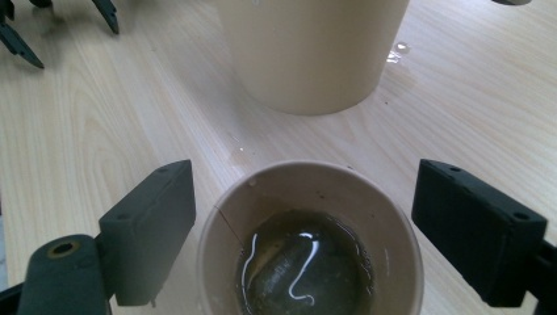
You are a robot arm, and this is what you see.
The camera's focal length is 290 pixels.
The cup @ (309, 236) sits 0.14 meters from the camera.
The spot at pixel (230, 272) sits 0.12 meters from the camera.
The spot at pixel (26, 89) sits 0.27 meters from the camera.
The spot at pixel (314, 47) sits 0.18 meters from the camera.
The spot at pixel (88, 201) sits 0.20 meters from the camera.
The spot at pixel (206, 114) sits 0.24 meters from the camera.
